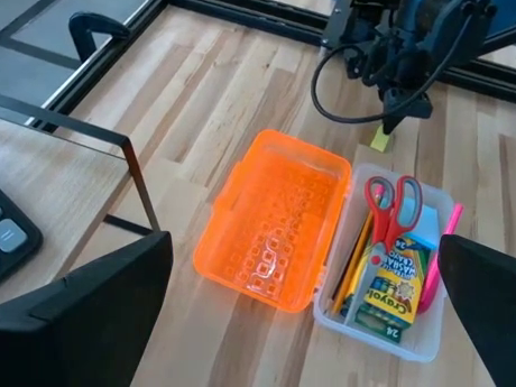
Query: Turning the camera which way, right or left, would succeed in moving the red pen at pixel 431,287 toward the centre of the frame?
Result: right
Query: If this photo were printed on thin paper and viewed from the front, which side would the thin pencil at pixel 351,265 be on, left or right?
Result: right
Query: Swinging the camera to the left, is the small yellow-green crayon pack at pixel 385,295 lost from view later or earlier than the middle of the current shot?
Result: earlier
Query: If the camera image were mistakenly flipped horizontally, would the thin pencil at pixel 351,265 appear to the right or left of the gripper?
Result: left
